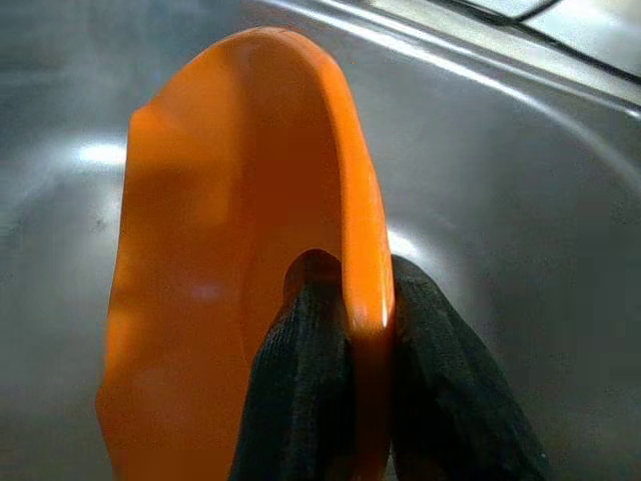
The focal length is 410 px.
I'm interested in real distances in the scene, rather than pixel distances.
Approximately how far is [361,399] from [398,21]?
0.30 metres

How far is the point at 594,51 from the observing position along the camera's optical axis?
0.34m

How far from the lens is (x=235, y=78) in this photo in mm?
140

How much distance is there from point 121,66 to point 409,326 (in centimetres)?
31.6

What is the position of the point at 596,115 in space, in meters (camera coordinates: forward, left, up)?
(0.290, -0.203, 0.087)

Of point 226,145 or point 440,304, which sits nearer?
point 440,304

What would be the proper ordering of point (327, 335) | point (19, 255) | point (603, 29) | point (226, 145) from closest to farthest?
point (327, 335), point (226, 145), point (19, 255), point (603, 29)

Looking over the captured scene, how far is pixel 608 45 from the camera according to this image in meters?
0.34

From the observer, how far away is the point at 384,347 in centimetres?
6.5

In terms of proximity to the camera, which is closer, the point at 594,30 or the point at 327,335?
the point at 327,335

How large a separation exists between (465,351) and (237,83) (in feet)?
0.39

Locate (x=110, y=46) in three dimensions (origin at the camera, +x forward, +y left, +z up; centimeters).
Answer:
(28.7, 14.6, 13.5)

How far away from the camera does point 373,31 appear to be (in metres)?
0.28

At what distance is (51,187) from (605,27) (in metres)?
0.47

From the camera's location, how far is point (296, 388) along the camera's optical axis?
56 mm

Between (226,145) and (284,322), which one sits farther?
(226,145)

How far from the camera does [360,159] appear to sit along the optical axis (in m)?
0.08

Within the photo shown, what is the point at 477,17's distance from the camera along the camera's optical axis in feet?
1.08

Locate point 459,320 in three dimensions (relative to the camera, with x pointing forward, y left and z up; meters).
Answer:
(0.065, -0.023, -0.014)

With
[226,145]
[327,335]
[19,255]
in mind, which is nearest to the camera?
[327,335]

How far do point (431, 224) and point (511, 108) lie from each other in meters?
0.11

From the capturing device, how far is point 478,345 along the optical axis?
6.2 cm

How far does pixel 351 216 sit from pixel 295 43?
0.181 feet
